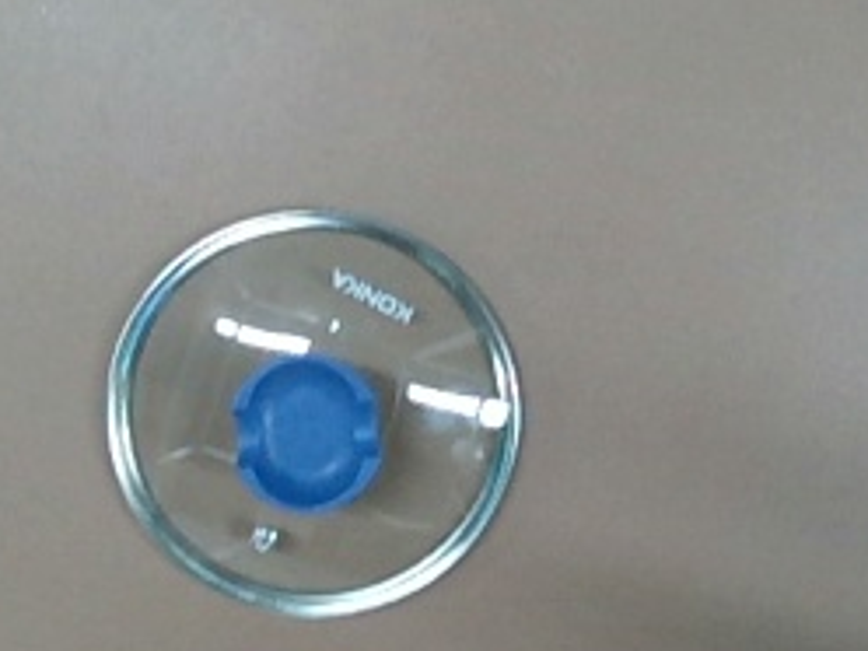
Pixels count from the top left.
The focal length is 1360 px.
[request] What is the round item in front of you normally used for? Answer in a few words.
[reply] Covering a pot or pan
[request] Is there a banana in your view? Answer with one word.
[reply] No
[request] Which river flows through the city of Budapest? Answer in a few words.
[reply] The Danube
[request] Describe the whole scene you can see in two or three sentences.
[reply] A round, clear glass lid with a shiny rim and a blue knob in the middle lies on a plain brownish-grey surface. White lettering is printed on the glass, and bright reflections of lights show on it. The rest of the surface is empty.
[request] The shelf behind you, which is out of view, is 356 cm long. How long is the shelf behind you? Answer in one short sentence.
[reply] The shelf is 356 cm long.
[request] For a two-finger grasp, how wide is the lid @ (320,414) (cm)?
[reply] About 17.3 cm
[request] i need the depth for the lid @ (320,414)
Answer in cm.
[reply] About 52.1 cm
